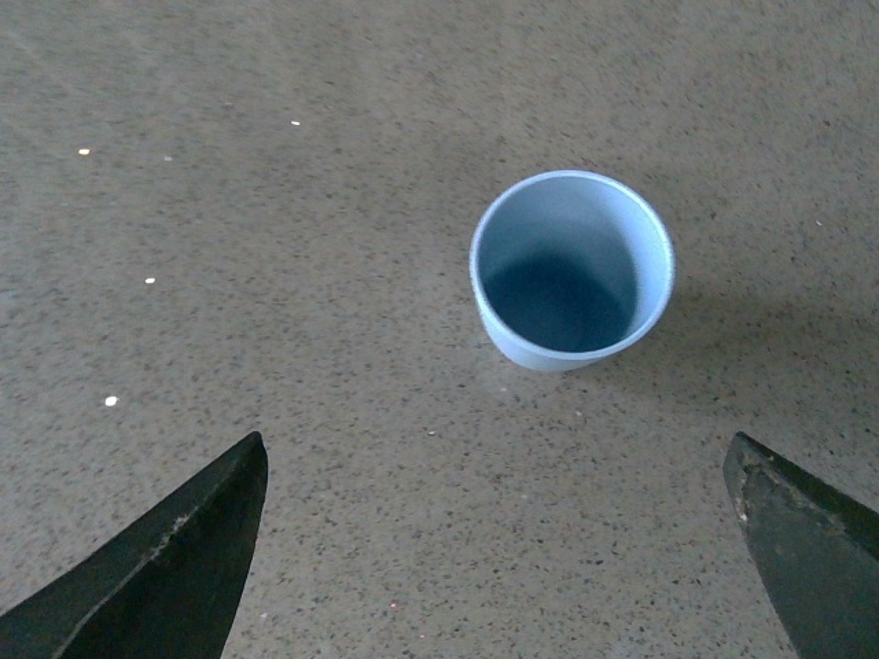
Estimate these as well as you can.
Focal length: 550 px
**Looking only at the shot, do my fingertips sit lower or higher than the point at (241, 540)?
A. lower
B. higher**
B. higher

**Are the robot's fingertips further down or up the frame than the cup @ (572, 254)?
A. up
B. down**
B. down

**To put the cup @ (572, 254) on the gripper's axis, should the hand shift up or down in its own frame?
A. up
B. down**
B. down

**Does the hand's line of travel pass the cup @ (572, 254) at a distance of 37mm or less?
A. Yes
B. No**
B. No

